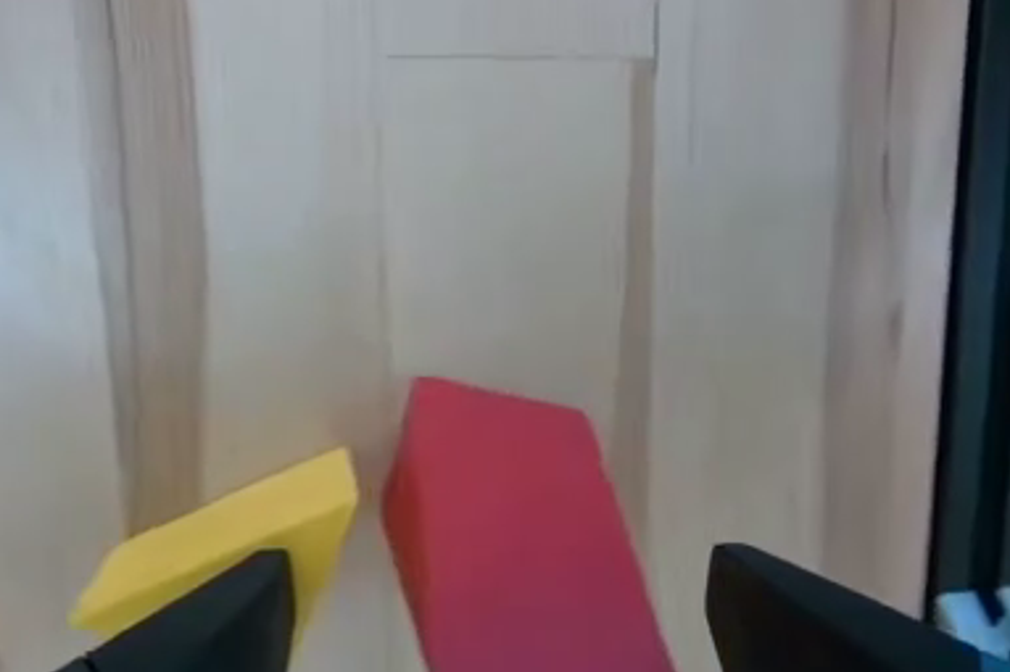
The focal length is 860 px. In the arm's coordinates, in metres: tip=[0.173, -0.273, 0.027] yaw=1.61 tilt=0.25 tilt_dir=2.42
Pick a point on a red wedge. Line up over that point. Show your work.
Red wedge: at (528, 560)
Spot straight below the gripper: (496, 587)
Error right in the image ≈ 0.003 m
Error up in the image ≈ 0.004 m
Image right, in the arm's axes = (cos(yaw), sin(yaw)) = (cos(1.61), sin(1.61)) = (-0.039, 0.999)
Image up, in the arm's axes = (-sin(yaw), cos(yaw)) = (-0.999, -0.039)
Move = error right · image right + error up · image up = 0.003 · (-0.039, 0.999) + 0.004 · (-0.999, -0.039) = (-0.004, 0.003) m
New position = tip + move = (0.173, -0.273) + (-0.004, 0.003) = (0.169, -0.270) m
Length of the move = √((-0.004)² + 0.003²) = 0.005 m
Lined up already (within 0.02 m)? 0.005 < 0.02, so yes
